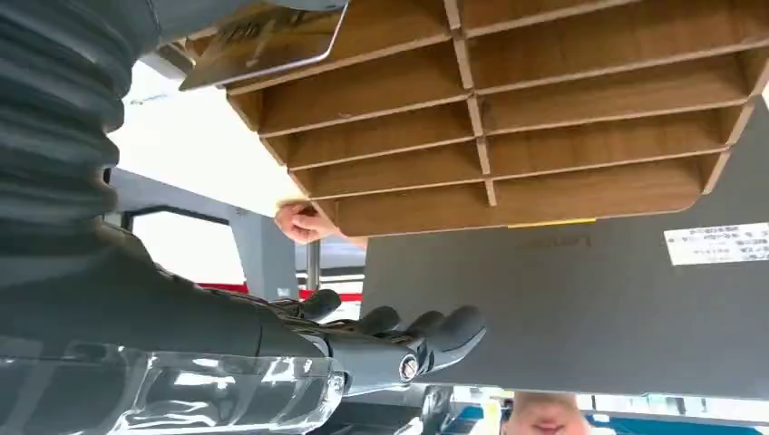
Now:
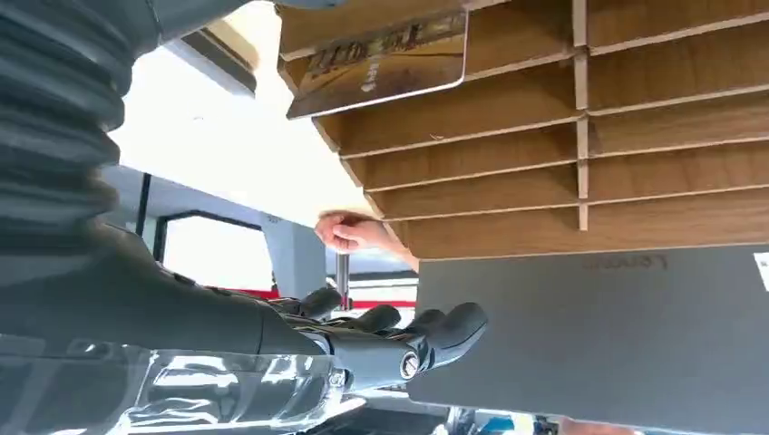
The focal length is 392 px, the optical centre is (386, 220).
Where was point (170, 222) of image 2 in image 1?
[135, 217]
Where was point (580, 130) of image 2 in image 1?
[472, 108]
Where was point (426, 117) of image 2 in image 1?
[336, 97]
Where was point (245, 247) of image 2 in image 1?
[214, 242]
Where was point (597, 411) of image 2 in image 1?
[525, 380]
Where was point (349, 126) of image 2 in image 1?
[266, 106]
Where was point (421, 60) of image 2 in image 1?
[302, 38]
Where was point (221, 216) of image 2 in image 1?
[191, 211]
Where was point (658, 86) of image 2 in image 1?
[533, 66]
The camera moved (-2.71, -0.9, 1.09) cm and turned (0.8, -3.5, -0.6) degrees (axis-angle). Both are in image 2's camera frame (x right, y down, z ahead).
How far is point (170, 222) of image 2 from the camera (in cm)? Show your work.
Same point in image 1: (135, 217)
Lens distortion: small
Corrected for the turn = (135, 217) rotated by (-0.8, 3.5, 0.6) degrees = (168, 220)
Shift in x = 168 - 170 = -2 px, too small to triangulate
Estimated depth ≈ 298.5 cm
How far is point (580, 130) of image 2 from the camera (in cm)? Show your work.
Same point in image 1: (472, 108)
Lens distortion: small
Corrected for the turn = (472, 108) rotated by (-0.8, 3.5, 0.6) degrees = (498, 113)
Shift in x = 498 - 580 = -82 px
Pixels from centre = 498 - 386 = 112 px
Depth = (focal length * move right - pixels from centre * move ahead) / shift = (392 * (-2.71) - 112 * 1.09) / (-82) = (-1062.32 - 122.08) / (-82) = -1184.4 / (-82) = 14.4 cm
